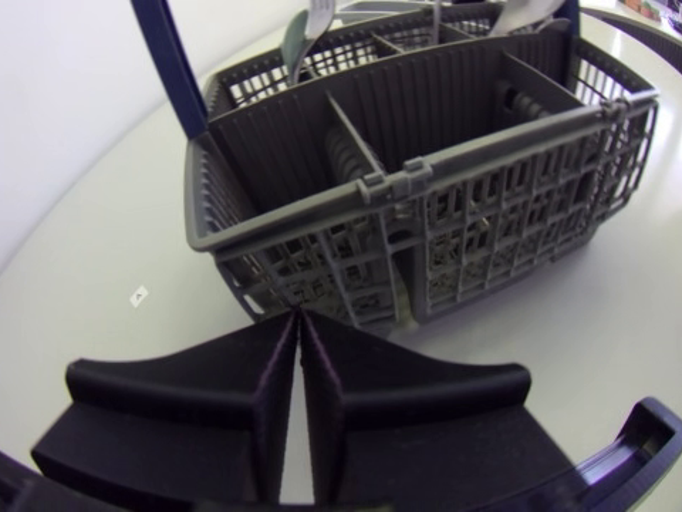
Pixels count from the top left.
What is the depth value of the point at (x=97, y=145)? Roughly 0.431 metres from the viewpoint.
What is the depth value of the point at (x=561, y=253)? Roughly 0.178 metres from the viewpoint.
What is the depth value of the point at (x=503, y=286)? Roughly 0.178 metres from the viewpoint.
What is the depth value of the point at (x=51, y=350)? Roughly 0.214 metres from the viewpoint.
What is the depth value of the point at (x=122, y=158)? Roughly 0.400 metres from the viewpoint.
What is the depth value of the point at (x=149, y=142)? Roughly 0.401 metres from the viewpoint.
